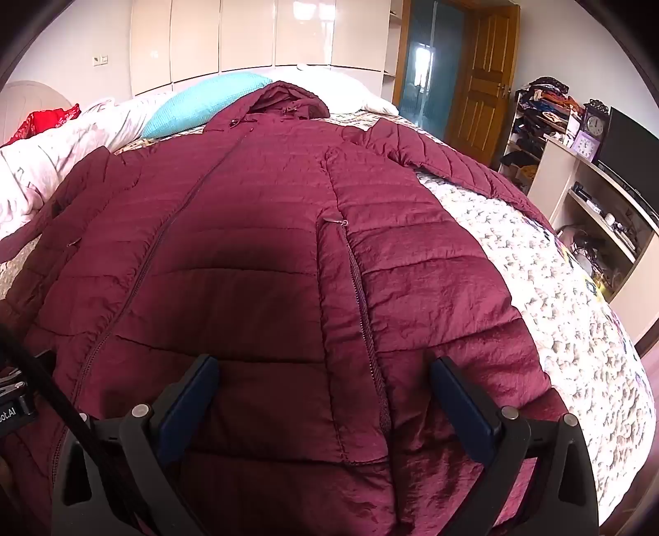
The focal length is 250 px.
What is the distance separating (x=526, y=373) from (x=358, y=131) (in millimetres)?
425

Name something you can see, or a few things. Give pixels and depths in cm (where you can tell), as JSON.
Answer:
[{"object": "wooden door", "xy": [482, 83]}, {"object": "patterned bedspread", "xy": [556, 313]}, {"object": "turquoise pillow", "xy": [206, 103], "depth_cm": 56.0}, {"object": "clock", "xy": [595, 120]}, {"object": "pocket zipper", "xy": [363, 305], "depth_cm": 13.0}]

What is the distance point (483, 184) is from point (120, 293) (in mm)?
414

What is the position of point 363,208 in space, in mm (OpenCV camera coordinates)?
(29, -59, 192)

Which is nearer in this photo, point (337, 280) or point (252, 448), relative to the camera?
point (252, 448)

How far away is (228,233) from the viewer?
0.169 meters

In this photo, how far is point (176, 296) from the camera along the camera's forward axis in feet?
0.428

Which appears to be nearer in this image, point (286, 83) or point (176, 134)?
point (286, 83)

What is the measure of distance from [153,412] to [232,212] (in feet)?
0.536

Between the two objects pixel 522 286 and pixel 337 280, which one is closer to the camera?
pixel 337 280

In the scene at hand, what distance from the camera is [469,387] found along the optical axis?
76 mm

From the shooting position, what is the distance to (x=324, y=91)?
2.088ft

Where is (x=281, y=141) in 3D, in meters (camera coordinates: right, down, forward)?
(-0.067, -0.217, 0.339)

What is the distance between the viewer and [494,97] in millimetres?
1506

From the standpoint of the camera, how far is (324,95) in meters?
0.645

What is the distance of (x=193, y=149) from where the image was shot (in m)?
0.352

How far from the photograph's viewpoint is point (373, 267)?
0.147m

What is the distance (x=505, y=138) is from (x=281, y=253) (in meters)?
2.512
